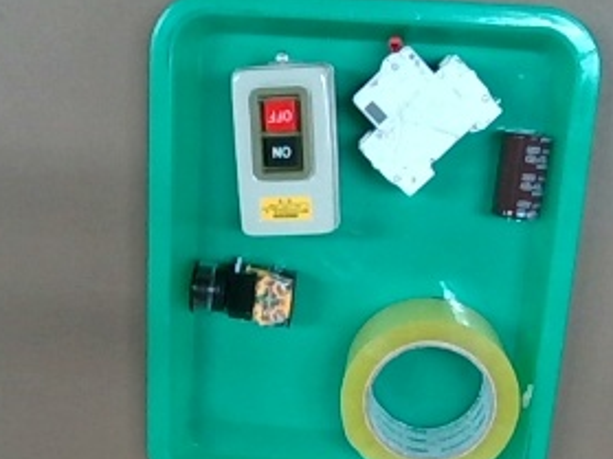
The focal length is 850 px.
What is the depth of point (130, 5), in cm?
52.7
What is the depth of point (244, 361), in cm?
58.4
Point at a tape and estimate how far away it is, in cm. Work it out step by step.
Location: (444, 453)
Endpoints: (341, 392), (519, 392)
Size in pixels = 519 - 341 = 178 px
Real size: about 10.9 cm
Depth = focal length * real size / size in pixels = 850 * 10.9 / 178 = 52.1 cm
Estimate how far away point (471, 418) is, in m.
0.56
